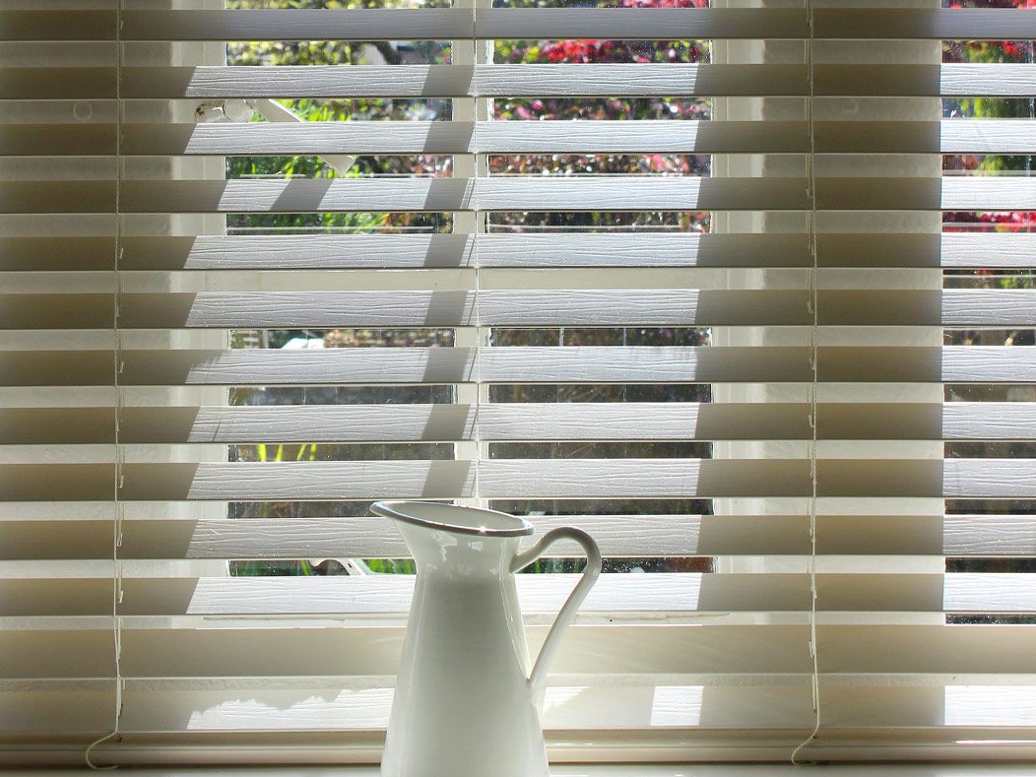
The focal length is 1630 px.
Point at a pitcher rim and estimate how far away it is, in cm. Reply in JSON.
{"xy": [452, 526], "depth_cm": 148.3}
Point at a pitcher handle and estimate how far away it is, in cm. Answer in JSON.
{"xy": [566, 606], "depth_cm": 152.7}
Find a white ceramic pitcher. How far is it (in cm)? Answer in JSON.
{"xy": [472, 661], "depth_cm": 148.9}
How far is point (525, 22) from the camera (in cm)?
164.5
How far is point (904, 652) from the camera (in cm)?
162.8
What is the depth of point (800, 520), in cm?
163.2
